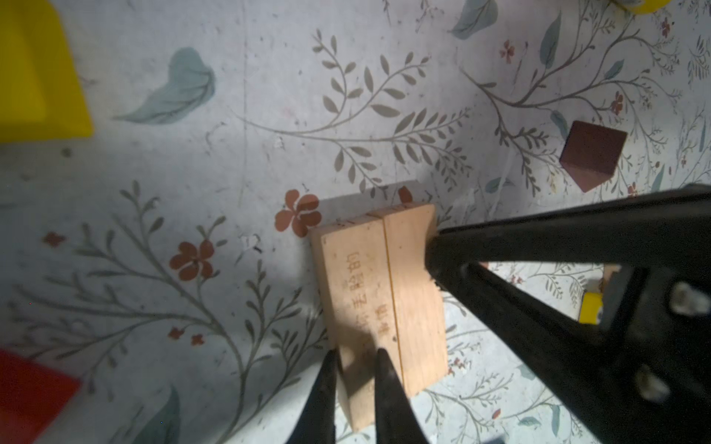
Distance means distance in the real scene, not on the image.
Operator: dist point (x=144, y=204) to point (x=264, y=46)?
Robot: About 5.9 centimetres.
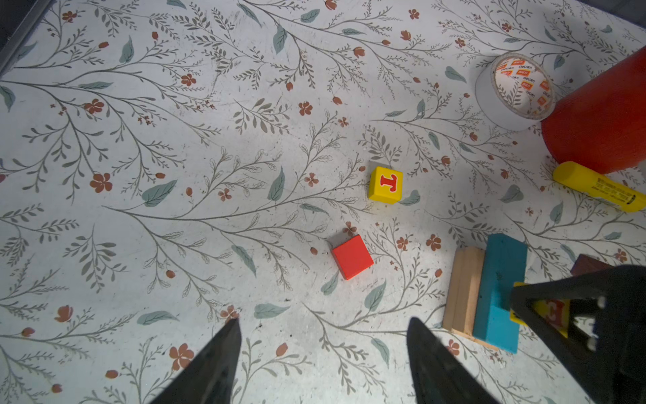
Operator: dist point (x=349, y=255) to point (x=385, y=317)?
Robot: About 6.8 centimetres.
